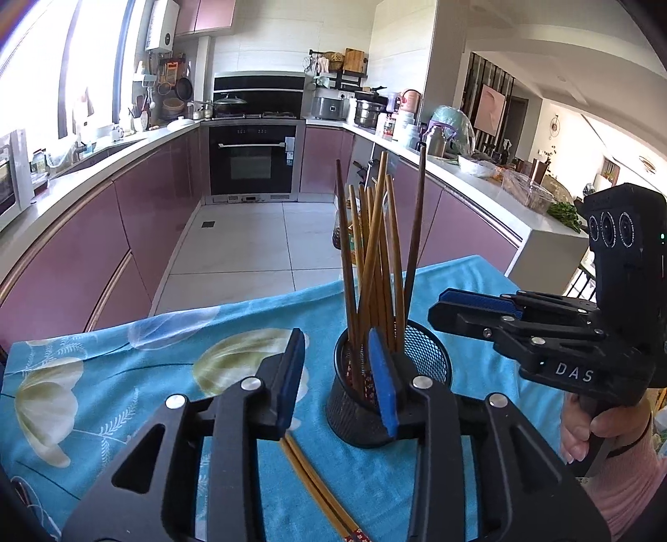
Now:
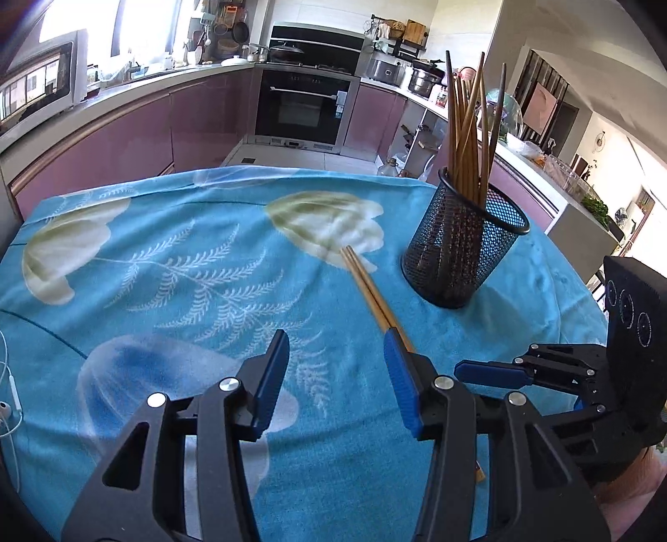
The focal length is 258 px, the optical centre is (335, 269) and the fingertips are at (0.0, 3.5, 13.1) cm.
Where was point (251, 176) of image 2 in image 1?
[177, 329]
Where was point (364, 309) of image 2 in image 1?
[290, 470]
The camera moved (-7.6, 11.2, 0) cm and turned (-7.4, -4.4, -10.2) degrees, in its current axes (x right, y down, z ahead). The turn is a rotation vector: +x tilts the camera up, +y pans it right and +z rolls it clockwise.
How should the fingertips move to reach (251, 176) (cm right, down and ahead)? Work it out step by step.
Same point in image 1: (177, 329)
Lens distortion: too large to triangulate
Depth ≈ 27.5 cm
Right of the camera ≈ -9.9 cm
Down from the camera ≈ -10.8 cm
From the fingertips = (right, down, depth) − fingertips = (-9.9, -10.8, 27.5) − (0.0, 3.5, 13.1) = (-9.9, -14.3, 14.4) cm
If I closed now, would that point be between the fingertips? no
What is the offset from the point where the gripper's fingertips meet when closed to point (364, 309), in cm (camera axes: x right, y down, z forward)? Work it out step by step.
Same point in image 1: (290, 470)
Lens distortion: too large to triangulate
Depth ≈ 19.6 cm
Right of the camera = (x − centre x) × depth ÷ focal length = (364 − 335) × 19.6 ÷ 258 = 2.2 cm
Down from the camera = (y − centre y) × depth ÷ focal length = (309 − 269) × 19.6 ÷ 258 = 3.0 cm
From the fingertips = (right, down, depth) − fingertips = (2.2, 3.0, 19.6) − (0.0, 3.5, 13.1) = (2.2, -0.5, 6.5) cm
If I closed now, would that point be between the fingertips? no
